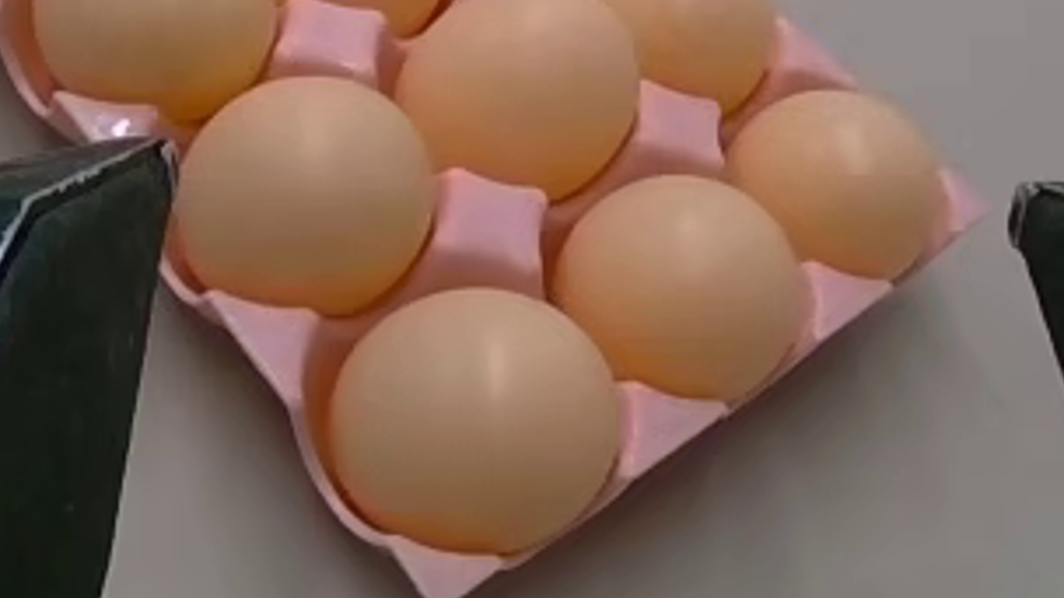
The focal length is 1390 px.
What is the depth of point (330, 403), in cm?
20.7
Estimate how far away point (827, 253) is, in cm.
24.1
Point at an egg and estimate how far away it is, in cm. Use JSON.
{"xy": [470, 407], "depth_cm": 19.7}
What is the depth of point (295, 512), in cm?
22.6
